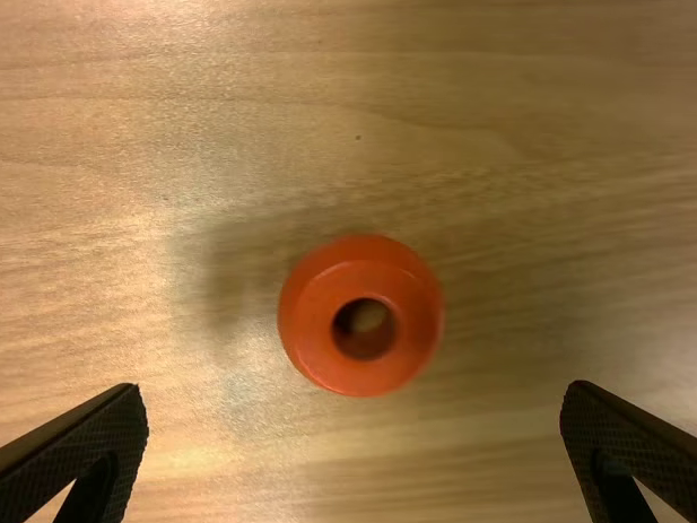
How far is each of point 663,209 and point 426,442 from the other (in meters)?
0.099

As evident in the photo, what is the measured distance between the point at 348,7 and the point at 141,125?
60mm

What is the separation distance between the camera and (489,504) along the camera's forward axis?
149mm

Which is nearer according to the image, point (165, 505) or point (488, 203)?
point (488, 203)

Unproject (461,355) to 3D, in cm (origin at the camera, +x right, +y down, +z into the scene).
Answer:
(3.4, 2.8, 13.4)

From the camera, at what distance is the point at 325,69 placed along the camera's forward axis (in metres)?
0.111

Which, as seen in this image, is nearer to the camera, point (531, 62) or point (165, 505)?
point (531, 62)

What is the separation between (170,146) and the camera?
115mm

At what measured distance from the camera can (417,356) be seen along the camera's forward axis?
0.112 meters

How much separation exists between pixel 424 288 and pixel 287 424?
0.065 m

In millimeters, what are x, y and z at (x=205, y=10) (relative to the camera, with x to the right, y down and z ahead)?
(-35, -61, 107)

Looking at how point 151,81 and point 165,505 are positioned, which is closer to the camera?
point 151,81

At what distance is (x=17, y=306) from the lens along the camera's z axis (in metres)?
0.124

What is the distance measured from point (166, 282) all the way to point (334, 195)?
5.3cm

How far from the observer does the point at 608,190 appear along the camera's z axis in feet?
0.403

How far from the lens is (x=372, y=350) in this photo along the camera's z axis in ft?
0.375

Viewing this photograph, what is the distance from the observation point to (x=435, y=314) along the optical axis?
10.9 cm
